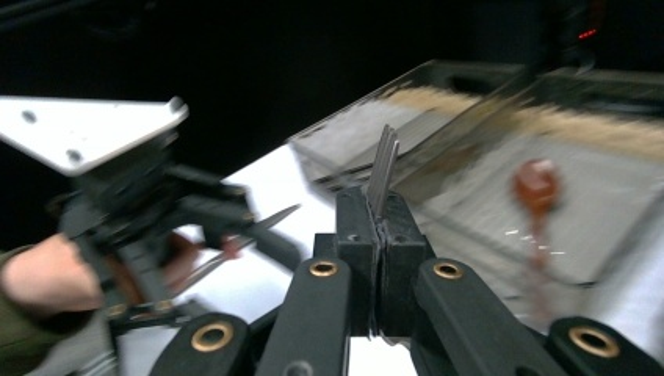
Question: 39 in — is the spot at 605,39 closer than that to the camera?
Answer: no

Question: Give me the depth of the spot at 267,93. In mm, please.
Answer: 954

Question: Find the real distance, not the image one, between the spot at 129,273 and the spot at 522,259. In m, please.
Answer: 0.222

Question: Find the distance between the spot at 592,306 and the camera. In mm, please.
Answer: 200

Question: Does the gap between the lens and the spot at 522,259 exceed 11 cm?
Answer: yes

